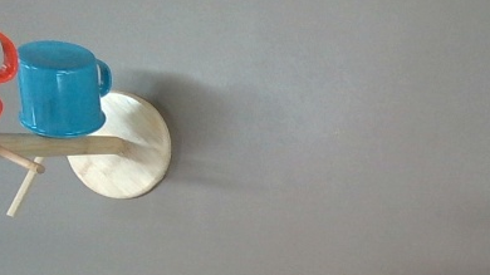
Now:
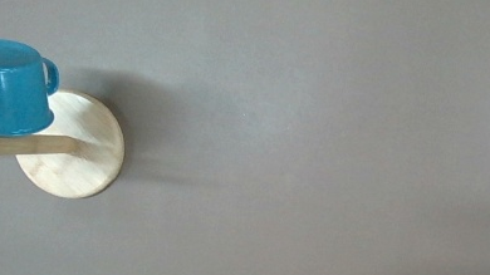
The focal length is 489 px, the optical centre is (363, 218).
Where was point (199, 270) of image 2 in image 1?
[241, 274]
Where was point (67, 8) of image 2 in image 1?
[120, 9]
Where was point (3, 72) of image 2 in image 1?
[59, 74]
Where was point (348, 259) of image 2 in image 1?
[393, 268]
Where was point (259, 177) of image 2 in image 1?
[304, 182]
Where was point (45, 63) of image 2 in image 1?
[99, 65]
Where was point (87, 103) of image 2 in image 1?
[137, 104]
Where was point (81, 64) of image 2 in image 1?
[132, 66]
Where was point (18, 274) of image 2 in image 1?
[65, 272]
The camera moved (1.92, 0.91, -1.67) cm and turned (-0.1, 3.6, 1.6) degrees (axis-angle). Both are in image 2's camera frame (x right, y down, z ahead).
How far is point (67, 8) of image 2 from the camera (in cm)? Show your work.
In image 1: (120, 9)
Lens distortion: small
With the camera's turn undone = (120, 9) rotated by (0.1, -3.6, -1.6) degrees = (74, 8)
Shift in x = 74 - 67 = 7 px, too small to triangulate
Estimated depth ≈ 57.9 cm
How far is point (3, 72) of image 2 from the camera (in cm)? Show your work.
In image 1: (59, 74)
Lens distortion: small
With the camera's turn undone = (59, 74) rotated by (0.1, -3.6, -1.6) degrees = (10, 76)
Shift in x = 10 - 3 = 7 px, too small to triangulate
Estimated depth ≈ 43.6 cm
